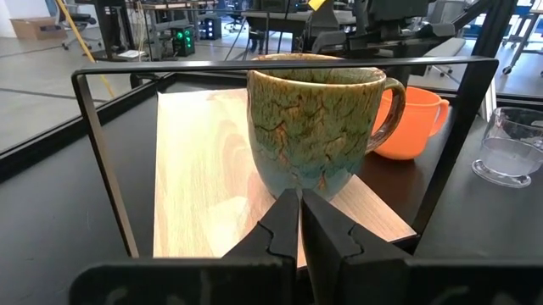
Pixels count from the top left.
1. Looking at this photo, what's the depth of the brown mug, in millimetres? Roughly is fine. Reply in plain English.
The depth is 180 millimeters.
2. Would you say pixel column 325, row 215 or pixel column 371, row 37 is farther from the camera? Reply in plain English.
Farther: pixel column 371, row 37
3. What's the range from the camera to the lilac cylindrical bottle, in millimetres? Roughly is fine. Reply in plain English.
I don't see the lilac cylindrical bottle anywhere in the frame.
